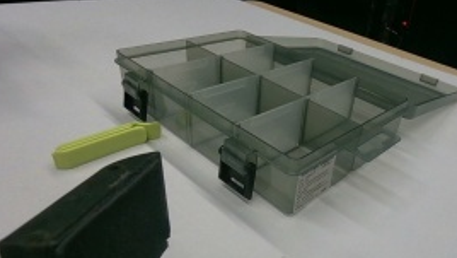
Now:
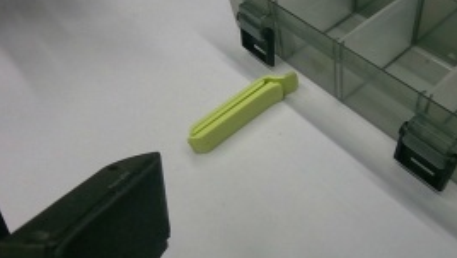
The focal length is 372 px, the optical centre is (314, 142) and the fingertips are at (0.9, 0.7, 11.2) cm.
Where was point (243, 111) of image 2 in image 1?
[109, 141]
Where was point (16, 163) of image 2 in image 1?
out of view
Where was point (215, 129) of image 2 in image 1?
[81, 148]
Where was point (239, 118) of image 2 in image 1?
[104, 147]
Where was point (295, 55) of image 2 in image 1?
[166, 118]
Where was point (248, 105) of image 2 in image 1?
[114, 137]
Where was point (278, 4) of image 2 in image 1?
[153, 73]
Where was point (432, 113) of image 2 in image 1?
[240, 137]
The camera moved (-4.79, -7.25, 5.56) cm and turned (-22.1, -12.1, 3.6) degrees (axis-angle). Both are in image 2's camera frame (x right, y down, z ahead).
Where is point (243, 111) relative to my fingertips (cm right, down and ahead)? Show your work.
Same point in image 1: (109, 141)
Lens distortion: small
Corrected for the turn = (109, 141) rotated by (22.1, 12.1, -3.6) degrees = (188, 7)
Parallax in y = 7 - 111 = -104 px
Pixels from centre = 7 - 142 = -135 px
Depth = (focal length × move down - pixels from centre × move ahead) / parallax = (372 × (-7.25) - (-135) × 5.56) / (-104) = (-2697 - (-750.6)) / (-104) = -1946.4 / (-104) = 18.7 cm
Right of the camera = (x - centre x) × depth / focal length = (243 - 314) × 18.7 / 372 = -3.6 cm
Down from the camera = (y - centre y) × depth / focal length = (111 - 142) × 18.7 / 372 = -1.6 cm
From the fingertips = (right, down, depth) - fingertips = (-3.6, -1.6, 18.7) - (0.9, 0.7, 11.2) = (-4.5, -2.3, 7.5) cm
Between the fingers? no
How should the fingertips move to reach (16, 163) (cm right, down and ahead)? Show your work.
Same point in image 1: out of view, so can't triangulate
Depth ≈ 19.2 cm
Right of the camera ≈ -15.6 cm
Down from the camera ≈ 1.1 cm
From the fingertips = (right, down, depth) - fingertips = (-15.6, 1.1, 19.2) - (0.9, 0.7, 11.2) = (-16.5, 0.4, 8.0) cm
Between the fingers? no
